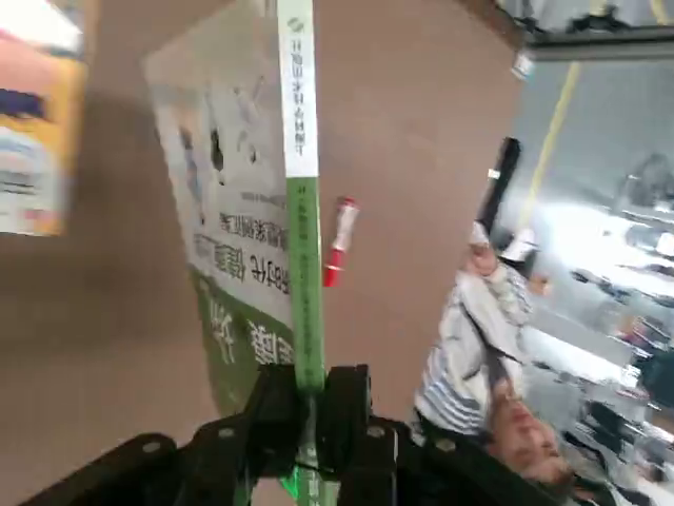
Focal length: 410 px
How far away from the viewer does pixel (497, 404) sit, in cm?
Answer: 111.0 centimetres
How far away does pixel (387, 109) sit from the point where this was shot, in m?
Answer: 0.623 metres
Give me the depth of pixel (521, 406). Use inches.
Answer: 42.0 inches
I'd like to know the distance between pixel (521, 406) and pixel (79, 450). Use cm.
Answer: 99.7 centimetres
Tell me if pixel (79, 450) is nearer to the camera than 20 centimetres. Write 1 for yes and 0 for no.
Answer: 0
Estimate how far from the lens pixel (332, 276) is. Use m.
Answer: 0.651 metres
